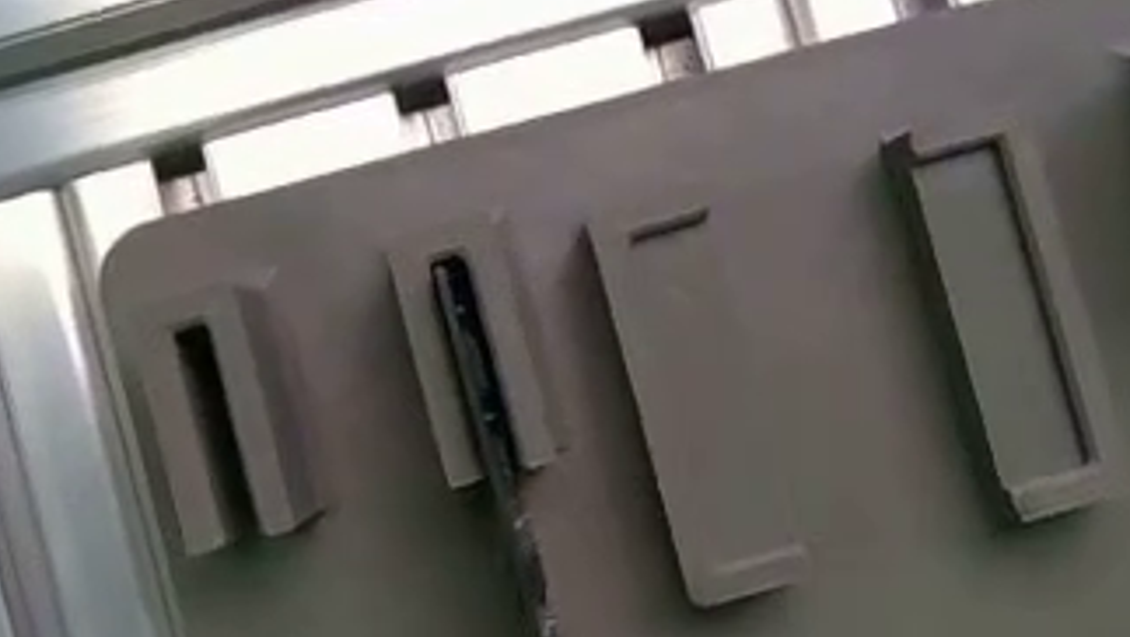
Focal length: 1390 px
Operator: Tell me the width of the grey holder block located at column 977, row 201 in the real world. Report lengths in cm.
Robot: My estimate is 1.9 cm.
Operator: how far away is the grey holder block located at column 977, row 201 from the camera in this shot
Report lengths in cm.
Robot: Roughly 19.8 cm.
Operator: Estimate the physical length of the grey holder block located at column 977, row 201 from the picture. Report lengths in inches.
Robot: It comes to about 2.1 in.
